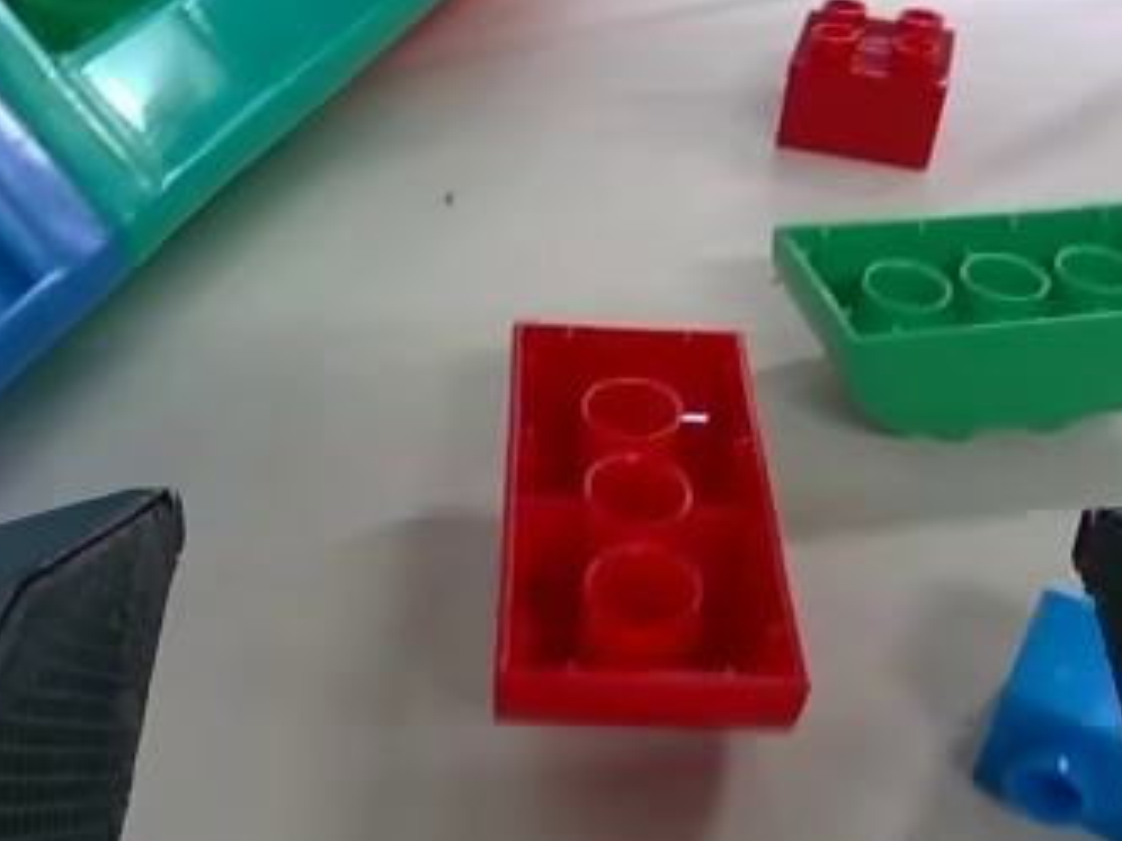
Is the claim 'the blue block at [1056, 758] is not on the right side of the photo' correct?
A: no B: yes
=> A
To tow the red block at [643, 616] over to the blue block at [1056, 758], which way should the robot drag it, left or right?
A: right B: left
=> A
Scanning the photo from top to bottom, which of the blue block at [1056, 758] or the red block at [643, 616] would you reach first?
A: the red block B: the blue block
=> A
